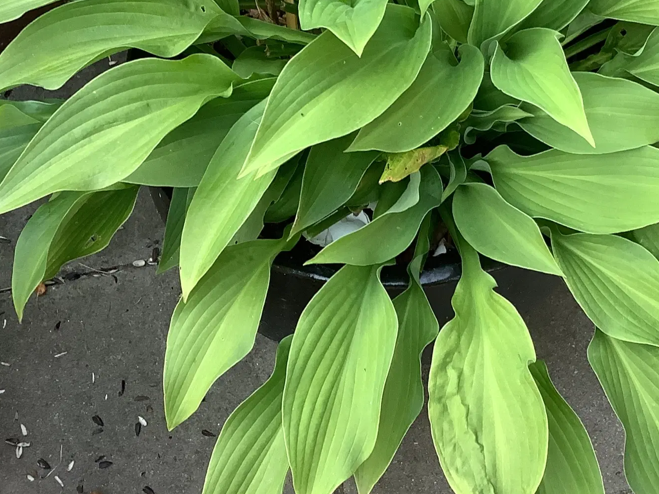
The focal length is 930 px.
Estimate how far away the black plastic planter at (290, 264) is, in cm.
103.9
